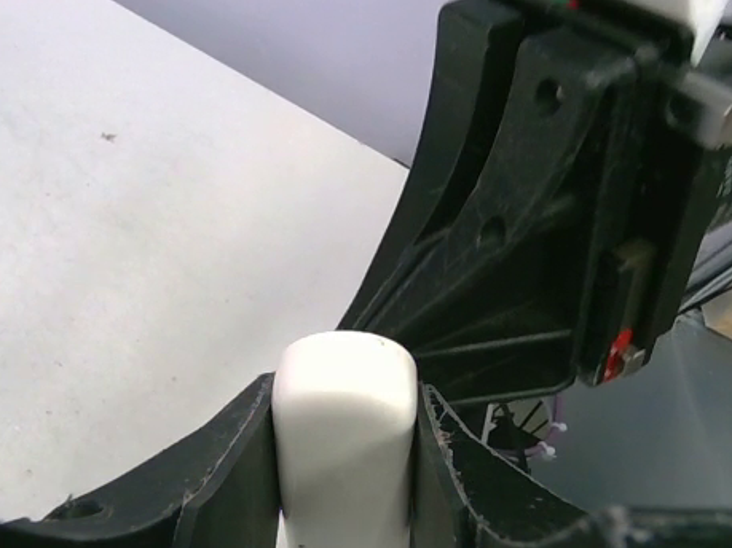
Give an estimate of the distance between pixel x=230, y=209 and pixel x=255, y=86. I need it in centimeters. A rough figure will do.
19 cm.
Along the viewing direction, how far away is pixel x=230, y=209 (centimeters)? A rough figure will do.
59 cm.
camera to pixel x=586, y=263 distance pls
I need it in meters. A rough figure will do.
0.15 m.
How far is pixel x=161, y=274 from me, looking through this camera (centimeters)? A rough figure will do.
52 cm.
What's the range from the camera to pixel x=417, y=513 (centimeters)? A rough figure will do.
11 cm.
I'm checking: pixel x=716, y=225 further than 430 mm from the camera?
No.
